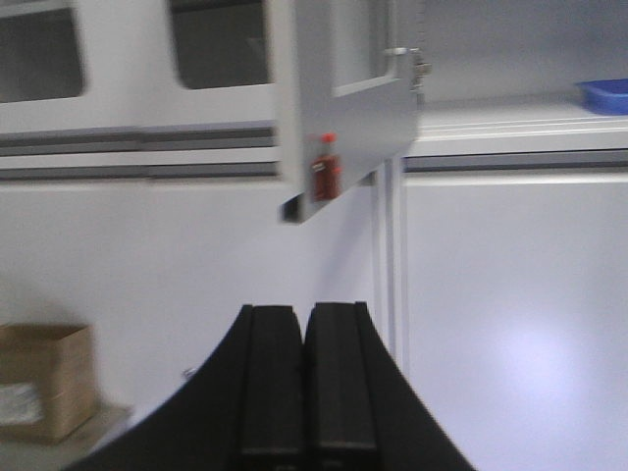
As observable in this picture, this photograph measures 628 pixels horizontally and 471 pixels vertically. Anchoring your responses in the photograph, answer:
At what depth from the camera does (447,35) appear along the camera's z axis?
1.13 meters

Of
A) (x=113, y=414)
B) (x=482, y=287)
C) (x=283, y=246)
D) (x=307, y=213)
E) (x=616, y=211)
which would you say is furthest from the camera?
(x=113, y=414)

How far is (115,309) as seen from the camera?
1057 millimetres

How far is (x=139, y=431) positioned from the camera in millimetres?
71

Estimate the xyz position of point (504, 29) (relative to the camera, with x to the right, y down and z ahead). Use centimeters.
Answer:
(45.2, -41.3, 109.5)

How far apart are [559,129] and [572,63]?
470mm

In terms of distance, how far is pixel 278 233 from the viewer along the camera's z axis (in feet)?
2.92

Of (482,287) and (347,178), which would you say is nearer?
(347,178)

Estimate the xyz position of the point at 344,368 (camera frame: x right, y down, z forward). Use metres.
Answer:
(0.008, 0.028, 0.089)

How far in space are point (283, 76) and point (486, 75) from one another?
2.966 ft

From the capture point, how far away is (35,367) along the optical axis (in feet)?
3.27

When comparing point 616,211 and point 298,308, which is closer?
point 616,211

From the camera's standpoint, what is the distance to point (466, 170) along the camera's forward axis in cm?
77.9

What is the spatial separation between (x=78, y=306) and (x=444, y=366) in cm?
78.4

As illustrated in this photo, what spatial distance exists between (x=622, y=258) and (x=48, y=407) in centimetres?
109.5

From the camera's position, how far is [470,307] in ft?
2.69

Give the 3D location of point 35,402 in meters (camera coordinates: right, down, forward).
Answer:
(-0.557, 0.394, 1.017)

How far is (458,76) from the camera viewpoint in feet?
3.78

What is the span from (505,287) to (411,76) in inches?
14.67

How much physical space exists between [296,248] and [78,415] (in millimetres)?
622

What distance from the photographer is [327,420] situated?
0.08m

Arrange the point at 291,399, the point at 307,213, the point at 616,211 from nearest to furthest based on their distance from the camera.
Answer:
1. the point at 291,399
2. the point at 307,213
3. the point at 616,211

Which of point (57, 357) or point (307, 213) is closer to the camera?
point (307, 213)
